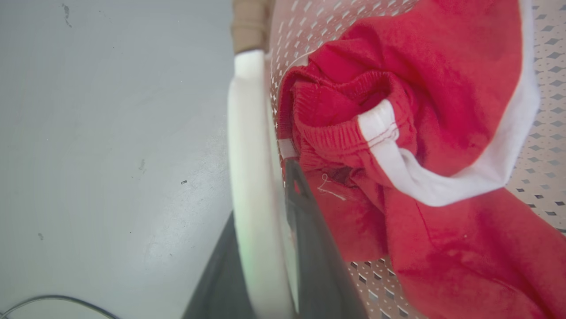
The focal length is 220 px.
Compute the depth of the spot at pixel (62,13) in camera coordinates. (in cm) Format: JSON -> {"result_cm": 33.0}
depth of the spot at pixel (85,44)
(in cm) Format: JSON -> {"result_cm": 33.0}
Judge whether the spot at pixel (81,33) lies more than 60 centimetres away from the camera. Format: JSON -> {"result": false}
